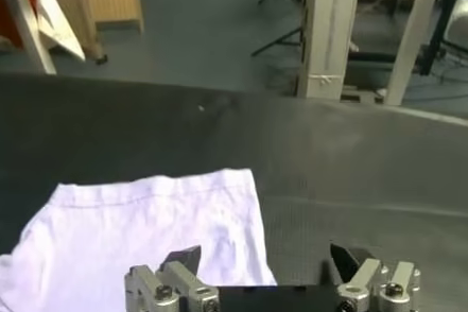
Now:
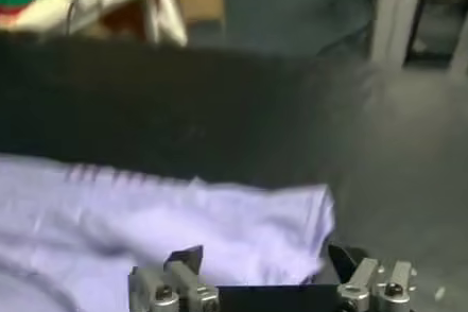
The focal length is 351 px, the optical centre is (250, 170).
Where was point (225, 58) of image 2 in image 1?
[86, 94]
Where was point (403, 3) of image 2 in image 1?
[343, 2]
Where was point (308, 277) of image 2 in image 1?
out of view
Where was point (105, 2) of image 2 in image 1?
out of view
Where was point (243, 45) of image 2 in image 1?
[166, 49]
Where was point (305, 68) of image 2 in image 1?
[219, 108]
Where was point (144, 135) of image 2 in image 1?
out of view
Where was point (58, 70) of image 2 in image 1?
out of view
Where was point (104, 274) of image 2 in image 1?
out of view
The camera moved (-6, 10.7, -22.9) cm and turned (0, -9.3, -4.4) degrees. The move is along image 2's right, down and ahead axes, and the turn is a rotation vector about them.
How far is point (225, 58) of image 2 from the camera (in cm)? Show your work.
Match in image 1: (86, 94)
Lens distortion: small
With the camera's turn undone = (86, 94) rotated by (0, 9.3, 4.4) degrees = (157, 89)
Parallax in x = 157 - 225 = -68 px
Pixels from centre = 157 - 250 = -93 px
Depth = (focal length * move right - pixels from centre * move ahead) / parallax = (351 * (-6) - (-93) * (-22.9)) / (-68) = (-2106 - 2129.7) / (-68) = -4235.7 / (-68) = 62.3 cm
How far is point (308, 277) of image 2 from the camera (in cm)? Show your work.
Match in image 1: out of view, so can't triangulate
Estimated depth: about 29.2 cm
